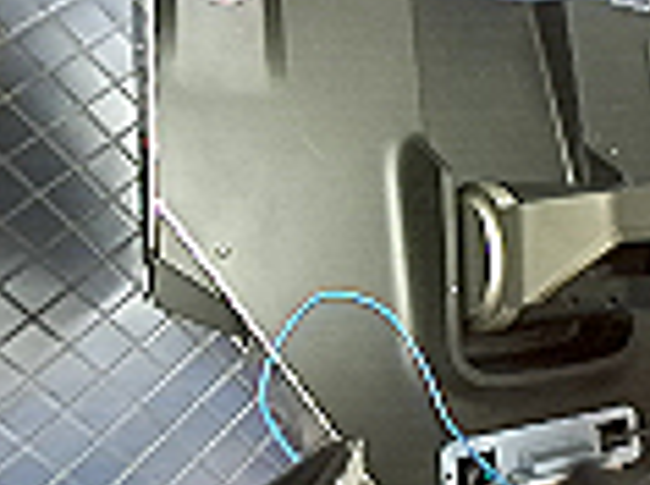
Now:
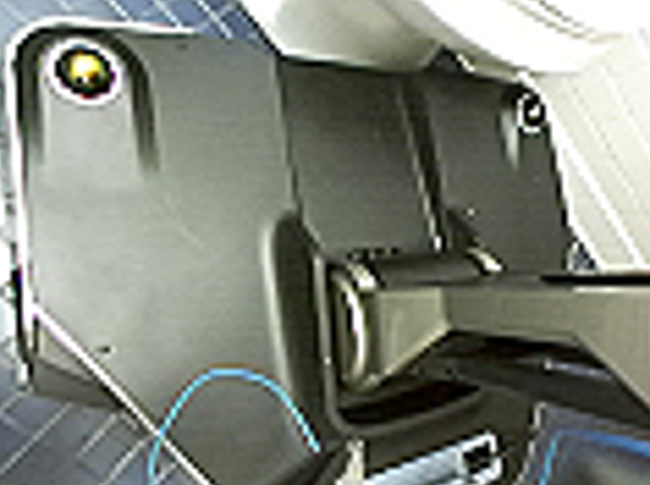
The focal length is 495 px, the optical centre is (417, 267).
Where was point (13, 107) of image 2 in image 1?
[151, 1]
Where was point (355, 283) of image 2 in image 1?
[491, 200]
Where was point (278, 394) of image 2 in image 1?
[394, 323]
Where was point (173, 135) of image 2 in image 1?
[301, 41]
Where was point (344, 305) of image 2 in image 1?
[475, 227]
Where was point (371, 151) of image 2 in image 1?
[503, 82]
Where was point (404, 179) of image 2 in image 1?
[539, 115]
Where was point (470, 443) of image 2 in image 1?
[606, 414]
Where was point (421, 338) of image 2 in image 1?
[579, 254]
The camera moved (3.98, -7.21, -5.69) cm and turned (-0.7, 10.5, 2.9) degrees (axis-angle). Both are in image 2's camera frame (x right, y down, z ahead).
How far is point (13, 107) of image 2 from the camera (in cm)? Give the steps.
In image 1: (151, 1)
Lens distortion: small
With the camera's turn undone = (151, 1) rotated by (0.7, -10.5, -2.9) degrees = (1, -25)
Shift in y = -25 − 107 = -132 px
Pixels from centre = -25 − 267 = -292 px
Depth = (focal length × move down − pixels from centre × move ahead) ÷ shift = (495 × (-7.21) − (-292) × (-5.69)) ÷ (-132) = (-3568.95 − 1661.48) ÷ (-132) = -5230.43 ÷ (-132) = 39.6 cm
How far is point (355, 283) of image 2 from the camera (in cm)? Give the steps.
In image 1: (491, 200)
Lens distortion: small
With the camera's turn undone = (491, 200) rotated by (0.7, -10.5, -2.9) degrees = (396, 193)
Shift in y = 193 − 283 = -90 px
Pixels from centre = 193 − 267 = -74 px
Depth = (focal length × move down − pixels from centre × move ahead) ÷ shift = (495 × (-7.21) − (-74) × (-5.69)) ÷ (-90) = (-3568.95 − 421.06) ÷ (-90) = -3990.01 ÷ (-90) = 44.3 cm
